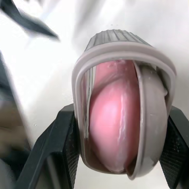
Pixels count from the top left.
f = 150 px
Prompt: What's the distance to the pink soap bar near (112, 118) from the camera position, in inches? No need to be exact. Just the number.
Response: 2

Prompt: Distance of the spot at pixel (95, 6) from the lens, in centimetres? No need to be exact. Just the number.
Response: 21

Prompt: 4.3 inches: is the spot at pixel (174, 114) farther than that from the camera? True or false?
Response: false

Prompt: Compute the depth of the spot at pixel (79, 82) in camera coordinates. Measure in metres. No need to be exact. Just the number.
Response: 0.06

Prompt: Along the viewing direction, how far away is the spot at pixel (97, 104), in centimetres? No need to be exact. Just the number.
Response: 6

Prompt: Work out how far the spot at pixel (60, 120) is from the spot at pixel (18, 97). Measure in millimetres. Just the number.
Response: 304

